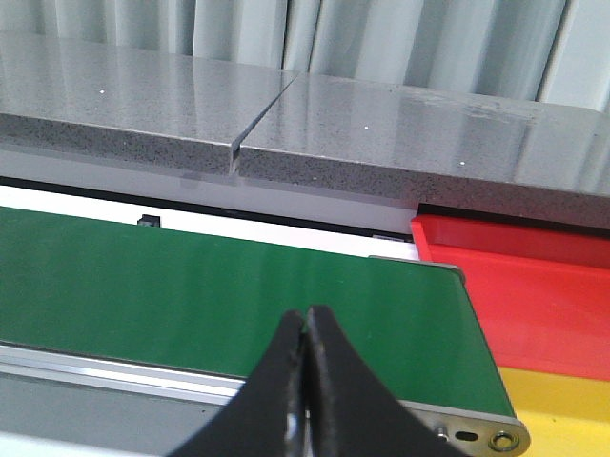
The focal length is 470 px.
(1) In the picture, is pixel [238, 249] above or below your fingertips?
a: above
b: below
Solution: a
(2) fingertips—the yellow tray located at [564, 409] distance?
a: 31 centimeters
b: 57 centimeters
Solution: a
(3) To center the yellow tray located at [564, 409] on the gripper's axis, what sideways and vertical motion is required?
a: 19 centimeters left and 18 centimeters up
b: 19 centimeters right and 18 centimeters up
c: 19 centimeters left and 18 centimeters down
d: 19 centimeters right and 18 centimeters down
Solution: d
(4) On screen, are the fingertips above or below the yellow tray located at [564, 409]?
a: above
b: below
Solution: a
